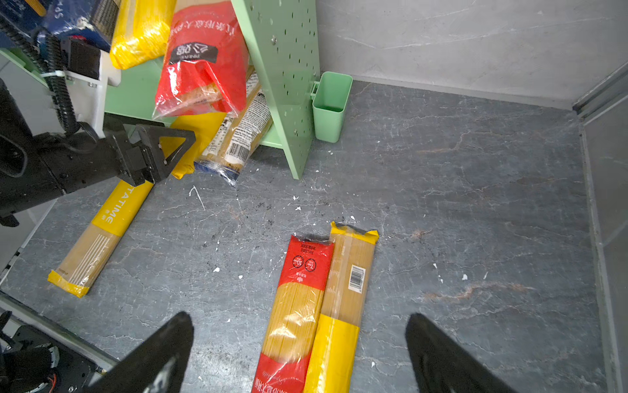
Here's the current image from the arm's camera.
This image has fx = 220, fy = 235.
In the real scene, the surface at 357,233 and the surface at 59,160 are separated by 16.0 in, point to point.
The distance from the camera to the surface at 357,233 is 15.9 in.
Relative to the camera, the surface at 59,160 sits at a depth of 9.1 in.
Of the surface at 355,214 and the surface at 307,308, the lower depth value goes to the surface at 307,308.
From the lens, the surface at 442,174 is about 17.7 in away.
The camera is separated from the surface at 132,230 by 19.3 in.
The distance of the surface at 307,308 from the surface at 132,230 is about 16.6 in.
